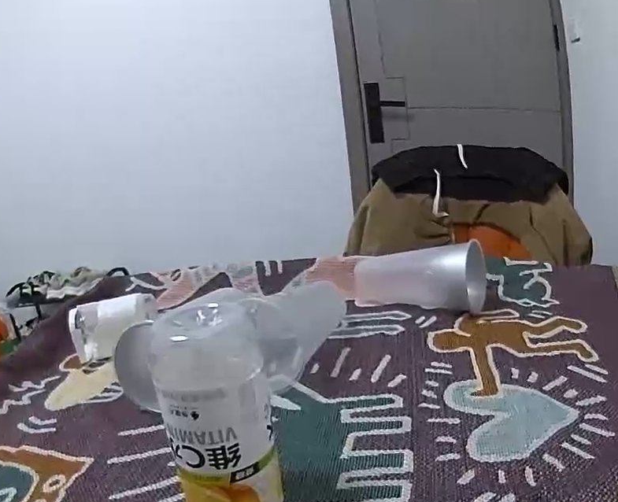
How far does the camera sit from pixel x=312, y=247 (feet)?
6.4 ft.
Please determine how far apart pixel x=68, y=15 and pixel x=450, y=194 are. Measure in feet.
5.9 ft.
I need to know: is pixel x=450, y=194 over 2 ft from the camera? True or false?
True.
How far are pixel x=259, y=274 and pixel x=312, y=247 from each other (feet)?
4.2 ft.
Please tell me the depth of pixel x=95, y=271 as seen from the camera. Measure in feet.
6.6 ft.
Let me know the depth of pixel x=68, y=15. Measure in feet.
5.9 ft.
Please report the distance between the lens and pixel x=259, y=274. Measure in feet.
2.2 ft.
